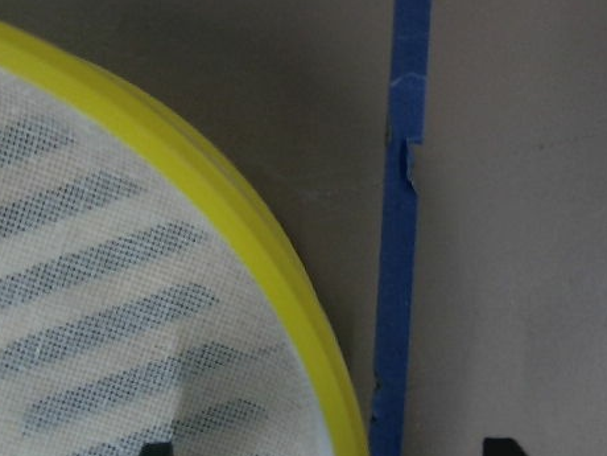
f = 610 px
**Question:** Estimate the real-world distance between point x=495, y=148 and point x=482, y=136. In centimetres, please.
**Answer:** Just about 0.5 cm.

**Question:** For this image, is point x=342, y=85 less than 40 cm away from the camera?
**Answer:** Yes

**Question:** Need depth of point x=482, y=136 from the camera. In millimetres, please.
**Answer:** It's roughly 172 mm from the lens.

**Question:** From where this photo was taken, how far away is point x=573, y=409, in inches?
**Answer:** Its depth is about 7.3 in.

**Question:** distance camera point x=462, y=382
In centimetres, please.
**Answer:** About 18.1 cm.

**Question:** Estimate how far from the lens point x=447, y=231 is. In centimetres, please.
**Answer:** Roughly 17.4 cm from the viewpoint.

